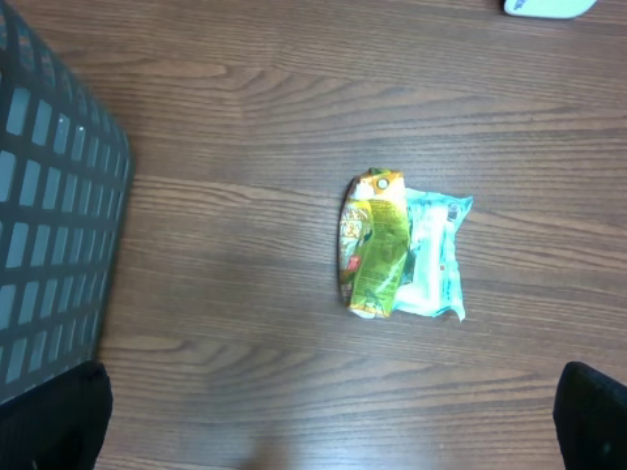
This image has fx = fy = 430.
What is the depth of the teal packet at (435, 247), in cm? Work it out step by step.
Actual span ≈ 11.8 cm
Edge pixels: (428, 315), (441, 194)
Apparent span = √((441 - 428)² + (315 - 194)²) = 122 px
Depth = focal length × actual span / apparent span = 430 × 11.8 / 122 = 41.6 cm
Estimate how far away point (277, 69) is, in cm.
44.2
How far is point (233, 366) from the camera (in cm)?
42.8
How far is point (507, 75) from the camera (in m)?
0.448
